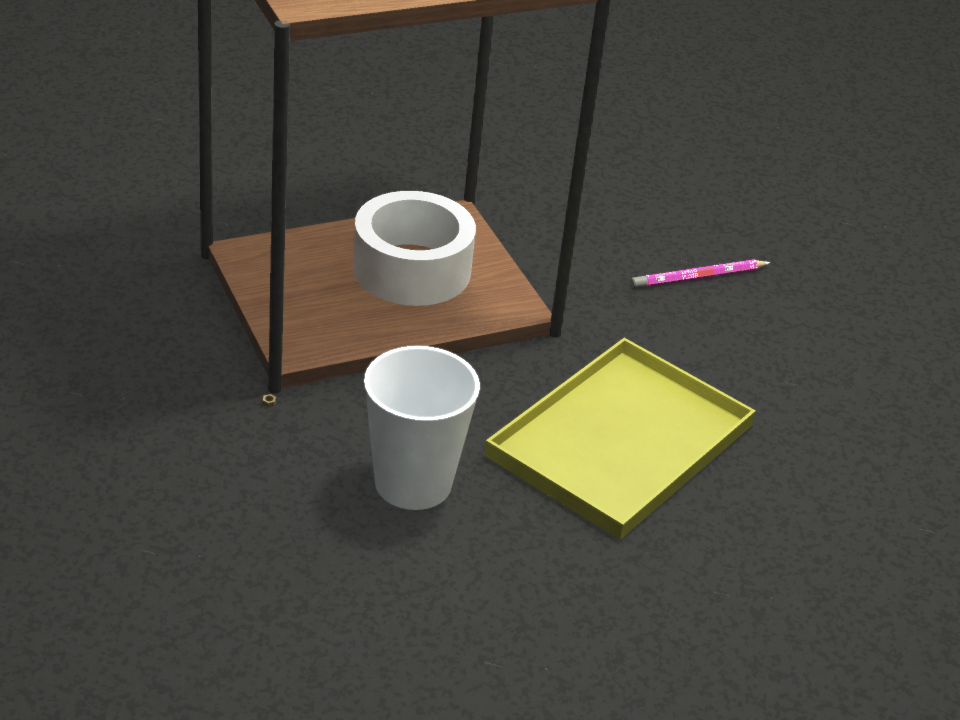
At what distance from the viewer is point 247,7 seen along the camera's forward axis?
1.915 meters

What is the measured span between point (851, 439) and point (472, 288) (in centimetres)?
34.6

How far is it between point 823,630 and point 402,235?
0.528 m

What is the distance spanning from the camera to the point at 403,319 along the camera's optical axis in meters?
1.489

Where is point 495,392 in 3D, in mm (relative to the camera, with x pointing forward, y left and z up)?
(1448, -13, -27)

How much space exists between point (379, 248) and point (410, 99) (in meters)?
0.357

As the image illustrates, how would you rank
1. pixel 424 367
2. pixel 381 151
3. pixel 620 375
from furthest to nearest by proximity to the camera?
pixel 381 151
pixel 620 375
pixel 424 367

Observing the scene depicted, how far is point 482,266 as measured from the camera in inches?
61.34

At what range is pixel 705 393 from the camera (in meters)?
1.458

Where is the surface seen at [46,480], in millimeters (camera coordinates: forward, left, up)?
(1322, 324, -90)

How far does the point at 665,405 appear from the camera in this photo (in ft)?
4.755

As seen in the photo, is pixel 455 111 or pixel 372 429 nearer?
pixel 372 429

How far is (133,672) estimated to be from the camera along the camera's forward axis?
1.187m

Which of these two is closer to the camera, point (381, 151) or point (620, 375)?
point (620, 375)

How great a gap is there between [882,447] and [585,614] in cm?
32.4

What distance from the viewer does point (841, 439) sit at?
1.440m

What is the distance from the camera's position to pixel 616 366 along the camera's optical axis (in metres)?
1.483
